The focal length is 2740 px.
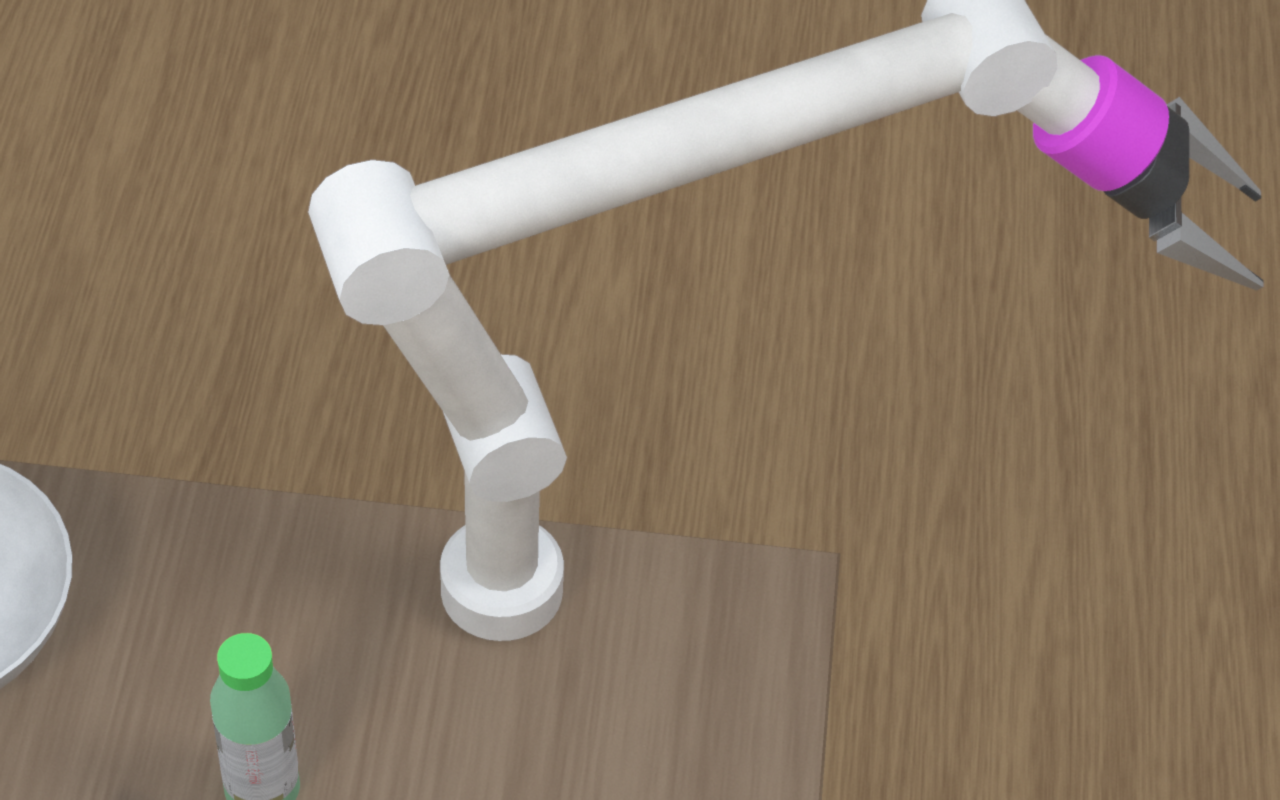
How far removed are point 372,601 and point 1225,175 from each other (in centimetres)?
59.7

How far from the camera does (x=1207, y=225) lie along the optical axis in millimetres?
3024

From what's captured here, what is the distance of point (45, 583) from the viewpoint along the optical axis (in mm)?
1687

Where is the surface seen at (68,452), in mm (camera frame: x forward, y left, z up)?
(2770, 578, -53)

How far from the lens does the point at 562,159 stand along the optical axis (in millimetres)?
1457

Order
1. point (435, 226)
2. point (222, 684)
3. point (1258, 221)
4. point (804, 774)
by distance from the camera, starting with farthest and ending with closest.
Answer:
point (1258, 221) → point (804, 774) → point (222, 684) → point (435, 226)

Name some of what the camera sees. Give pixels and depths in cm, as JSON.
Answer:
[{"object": "bottle", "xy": [253, 723], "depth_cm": 154.3}]

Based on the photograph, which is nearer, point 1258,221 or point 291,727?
point 291,727

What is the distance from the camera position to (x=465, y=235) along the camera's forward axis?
143.3cm

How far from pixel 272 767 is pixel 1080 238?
5.347 ft

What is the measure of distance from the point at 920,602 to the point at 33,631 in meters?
1.214

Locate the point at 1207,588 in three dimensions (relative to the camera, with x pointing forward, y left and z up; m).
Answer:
(2.724, -0.564, -0.187)

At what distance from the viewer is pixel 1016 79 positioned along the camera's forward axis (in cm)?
157.3

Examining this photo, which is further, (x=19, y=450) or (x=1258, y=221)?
(x=1258, y=221)

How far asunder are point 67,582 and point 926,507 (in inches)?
50.87

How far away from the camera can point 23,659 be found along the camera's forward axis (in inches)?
63.42

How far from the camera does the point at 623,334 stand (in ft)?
9.497

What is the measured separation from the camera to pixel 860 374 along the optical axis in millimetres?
2874
